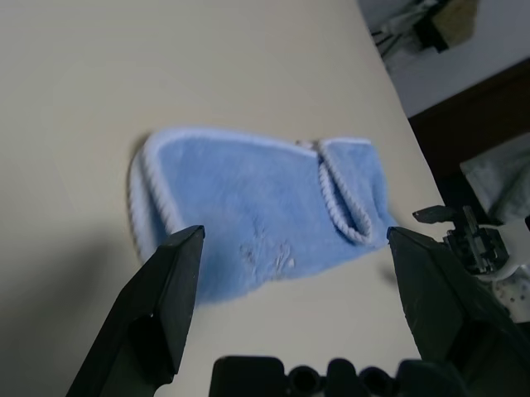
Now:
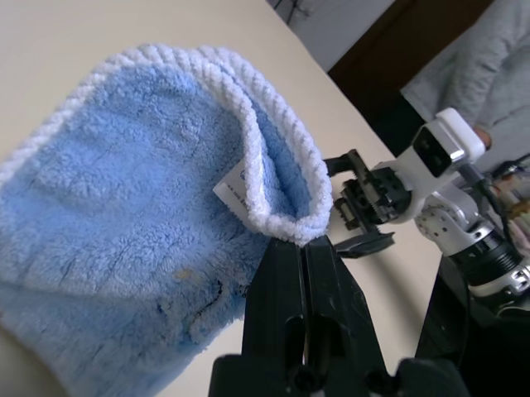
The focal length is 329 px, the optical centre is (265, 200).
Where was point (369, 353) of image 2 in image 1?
on the gripper
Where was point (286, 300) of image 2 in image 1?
on the gripper
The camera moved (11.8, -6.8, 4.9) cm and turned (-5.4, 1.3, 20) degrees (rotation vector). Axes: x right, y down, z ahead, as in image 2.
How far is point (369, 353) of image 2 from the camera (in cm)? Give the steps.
Match in image 1: it moves with the camera, so can't triangulate
Estimated depth: about 6.9 cm
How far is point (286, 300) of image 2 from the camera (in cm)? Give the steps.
Match in image 1: it moves with the camera, so can't triangulate
Estimated depth: about 8.0 cm
